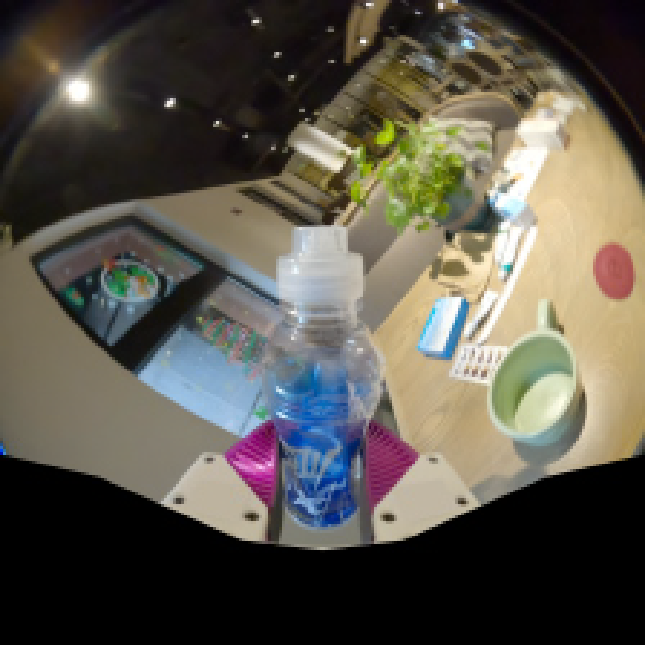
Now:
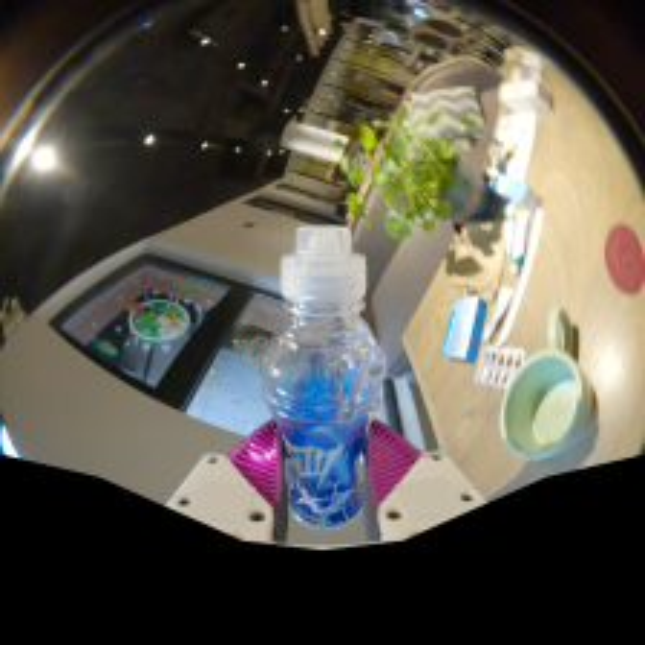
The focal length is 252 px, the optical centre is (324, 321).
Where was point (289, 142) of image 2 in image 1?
[295, 142]
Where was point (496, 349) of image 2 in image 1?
[476, 347]
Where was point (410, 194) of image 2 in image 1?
[413, 191]
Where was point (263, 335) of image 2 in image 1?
[227, 319]
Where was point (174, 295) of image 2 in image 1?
[149, 261]
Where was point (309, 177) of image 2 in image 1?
[304, 180]
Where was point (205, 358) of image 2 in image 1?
[166, 328]
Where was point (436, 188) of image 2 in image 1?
[439, 191]
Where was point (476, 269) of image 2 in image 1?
[463, 272]
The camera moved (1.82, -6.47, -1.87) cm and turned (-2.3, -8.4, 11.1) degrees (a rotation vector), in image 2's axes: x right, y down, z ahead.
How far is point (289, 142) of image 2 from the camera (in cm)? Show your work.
In image 1: (295, 142)
Lens distortion: too large to triangulate
Depth ≈ 409.6 cm
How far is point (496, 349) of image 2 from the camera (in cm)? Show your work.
In image 1: (476, 347)
Lens distortion: too large to triangulate
Depth ≈ 30.8 cm
